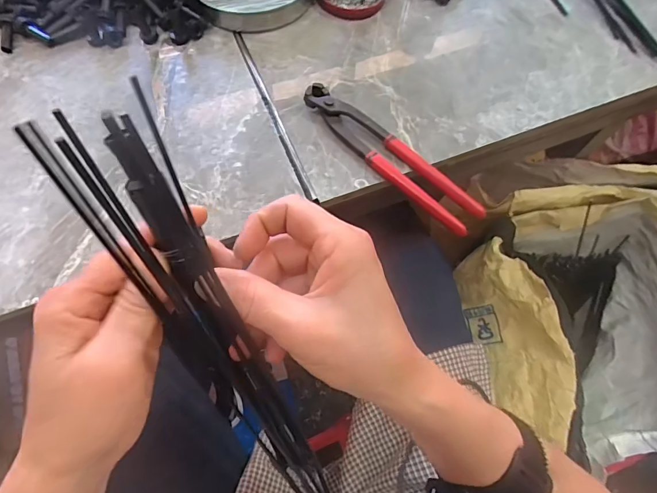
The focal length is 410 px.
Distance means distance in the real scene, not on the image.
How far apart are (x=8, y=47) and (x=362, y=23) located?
1.218 ft

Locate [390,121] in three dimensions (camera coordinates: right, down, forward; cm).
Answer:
(6.2, -12.4, 40.9)

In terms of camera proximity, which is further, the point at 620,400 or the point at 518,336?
the point at 620,400

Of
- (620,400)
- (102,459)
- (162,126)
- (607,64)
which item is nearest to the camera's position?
(102,459)

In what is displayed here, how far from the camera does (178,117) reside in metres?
0.404

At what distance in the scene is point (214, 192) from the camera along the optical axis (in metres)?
0.373

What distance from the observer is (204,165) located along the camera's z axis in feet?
1.275

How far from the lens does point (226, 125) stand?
15.88 inches

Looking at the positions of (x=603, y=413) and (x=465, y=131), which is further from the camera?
(x=603, y=413)

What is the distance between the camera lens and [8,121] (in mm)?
389

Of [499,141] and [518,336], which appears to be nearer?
[499,141]

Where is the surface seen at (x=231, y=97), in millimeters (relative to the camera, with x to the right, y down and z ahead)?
(-98, -150, 416)

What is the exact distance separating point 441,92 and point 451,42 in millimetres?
71

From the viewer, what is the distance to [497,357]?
0.533m

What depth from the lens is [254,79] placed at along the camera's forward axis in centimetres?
42.5

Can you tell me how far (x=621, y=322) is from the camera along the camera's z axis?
2.128 feet

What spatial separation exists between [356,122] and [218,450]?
0.377m

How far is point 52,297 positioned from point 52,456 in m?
0.072

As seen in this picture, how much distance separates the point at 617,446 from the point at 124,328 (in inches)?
22.85

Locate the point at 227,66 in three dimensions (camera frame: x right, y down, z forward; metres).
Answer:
(-0.106, -0.189, 0.433)

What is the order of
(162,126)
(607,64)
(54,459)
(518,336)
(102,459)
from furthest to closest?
(518,336)
(607,64)
(162,126)
(102,459)
(54,459)

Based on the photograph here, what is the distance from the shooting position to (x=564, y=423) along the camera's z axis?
1.529 feet

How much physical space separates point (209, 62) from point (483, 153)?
11.83 inches
